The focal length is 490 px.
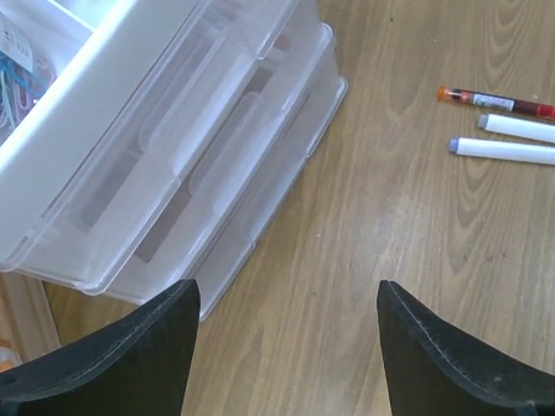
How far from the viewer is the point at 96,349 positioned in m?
0.093

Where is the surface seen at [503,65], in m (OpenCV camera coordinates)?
(0.183, -0.116, 0.386)

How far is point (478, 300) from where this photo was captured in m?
0.331

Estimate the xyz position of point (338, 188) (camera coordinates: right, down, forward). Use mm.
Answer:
(49, -15, 388)

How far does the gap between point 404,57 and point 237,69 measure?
0.196m

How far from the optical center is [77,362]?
87 millimetres

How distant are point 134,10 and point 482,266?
27.4cm

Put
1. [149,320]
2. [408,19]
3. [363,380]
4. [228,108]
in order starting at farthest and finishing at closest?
[408,19], [363,380], [228,108], [149,320]

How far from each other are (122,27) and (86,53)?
0.018 m

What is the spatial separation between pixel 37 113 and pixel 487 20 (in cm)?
36.4

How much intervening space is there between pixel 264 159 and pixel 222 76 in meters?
0.086

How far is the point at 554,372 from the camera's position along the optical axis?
303 mm

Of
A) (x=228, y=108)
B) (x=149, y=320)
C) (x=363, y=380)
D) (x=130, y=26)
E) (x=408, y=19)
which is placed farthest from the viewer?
(x=408, y=19)

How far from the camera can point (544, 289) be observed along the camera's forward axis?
32.1 centimetres

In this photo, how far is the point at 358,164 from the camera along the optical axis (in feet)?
1.280

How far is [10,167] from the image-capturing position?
0.185 metres

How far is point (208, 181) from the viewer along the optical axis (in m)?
0.304

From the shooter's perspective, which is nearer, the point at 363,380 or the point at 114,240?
the point at 114,240

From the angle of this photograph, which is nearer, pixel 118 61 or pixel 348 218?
pixel 118 61

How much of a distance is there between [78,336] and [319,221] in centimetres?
22.1

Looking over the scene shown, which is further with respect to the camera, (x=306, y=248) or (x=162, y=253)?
(x=306, y=248)

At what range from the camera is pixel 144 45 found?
0.209 meters

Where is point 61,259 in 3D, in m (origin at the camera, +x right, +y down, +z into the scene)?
(-0.100, 0.024, 0.229)
